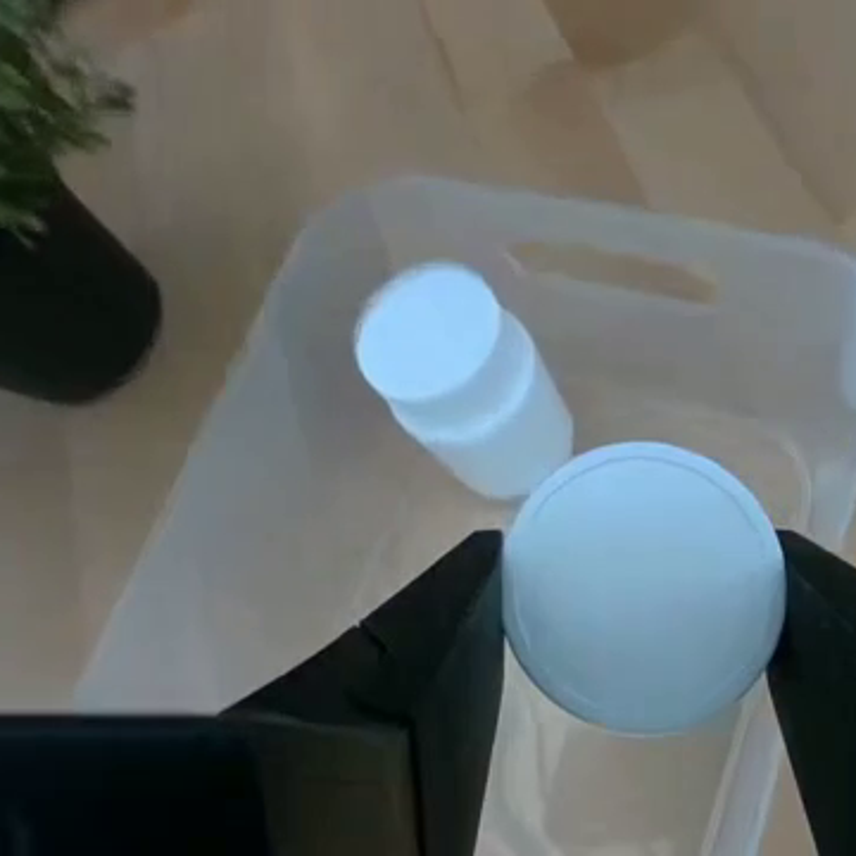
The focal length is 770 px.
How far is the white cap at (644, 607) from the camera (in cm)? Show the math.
Physical span ≈ 3.5 cm
Opposite edges: (644, 443), (644, 733)
Apparent span = 733 - 443 = 290 px
Depth = focal length × physical span / apparent span = 770 × 3.5 / 290 = 9.3 cm
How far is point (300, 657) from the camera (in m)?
0.235
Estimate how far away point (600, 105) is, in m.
0.281
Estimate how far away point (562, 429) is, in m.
0.221
